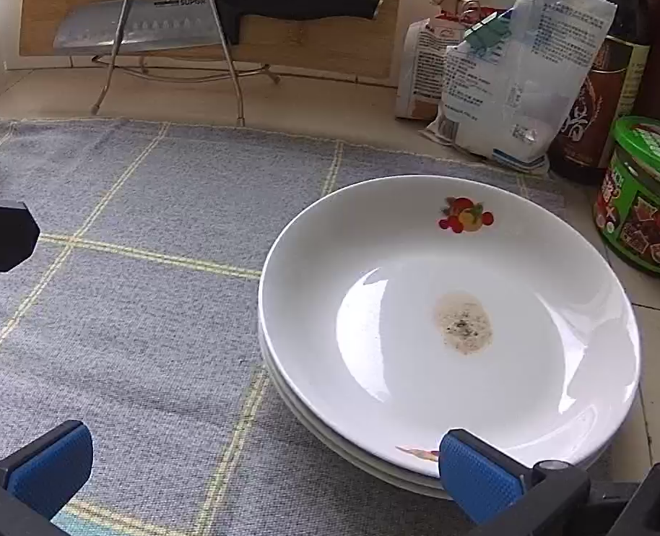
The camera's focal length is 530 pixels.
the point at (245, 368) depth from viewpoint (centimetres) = 26
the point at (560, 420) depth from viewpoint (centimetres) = 21
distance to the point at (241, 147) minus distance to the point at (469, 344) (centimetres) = 15
